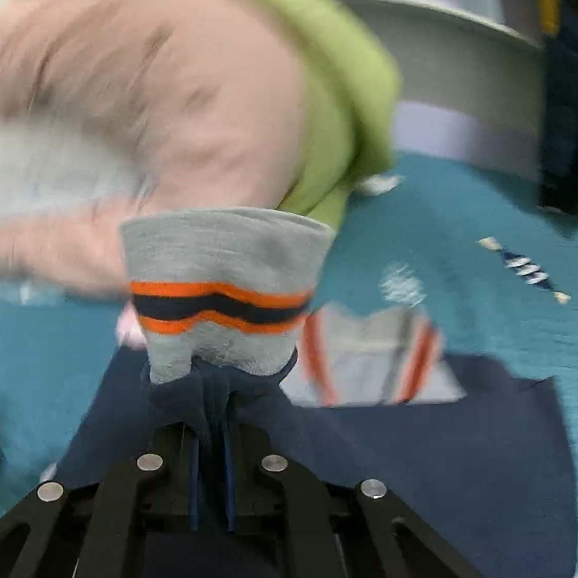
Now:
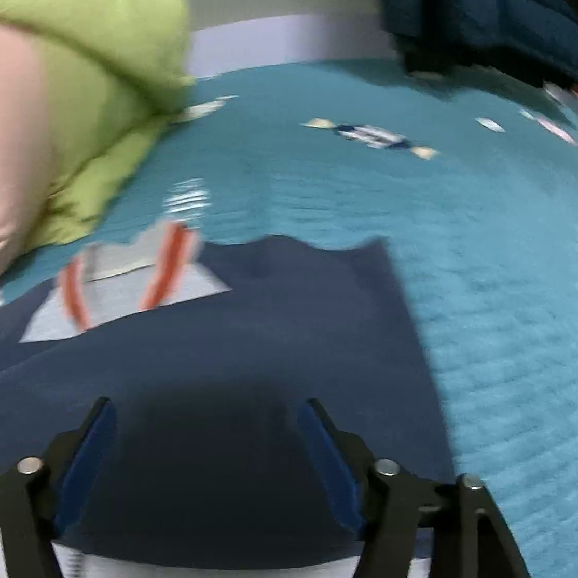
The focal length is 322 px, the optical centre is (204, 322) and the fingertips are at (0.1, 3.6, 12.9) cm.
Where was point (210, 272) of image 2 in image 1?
[452, 377]
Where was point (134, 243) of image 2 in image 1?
[365, 320]
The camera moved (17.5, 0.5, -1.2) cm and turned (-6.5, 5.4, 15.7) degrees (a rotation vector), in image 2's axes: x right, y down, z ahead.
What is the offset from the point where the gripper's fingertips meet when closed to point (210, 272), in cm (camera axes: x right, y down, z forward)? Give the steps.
In image 1: (452, 377)
Lens distortion: too large to triangulate
Depth ≈ 23.2 cm
Right of the camera = (x − centre x) × depth ÷ focal length = (210 − 204) × 23.2 ÷ 322 = 0.4 cm
Down from the camera = (y − centre y) × depth ÷ focal length = (272 − 322) × 23.2 ÷ 322 = -3.6 cm
From the fingertips = (right, down, depth) − fingertips = (0.4, -3.6, 23.2) − (0.1, 3.6, 12.9) = (0.3, -7.2, 10.3) cm
Between the fingers? no
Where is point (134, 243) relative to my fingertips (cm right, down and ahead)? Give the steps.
In image 1: (365, 320)
Lens distortion: too large to triangulate
Depth ≈ 28.6 cm
Right of the camera ≈ -6.5 cm
Down from the camera ≈ -7.3 cm
From the fingertips = (right, down, depth) − fingertips = (-6.5, -7.3, 28.6) − (0.1, 3.6, 12.9) = (-6.6, -10.9, 15.7) cm
Between the fingers? no
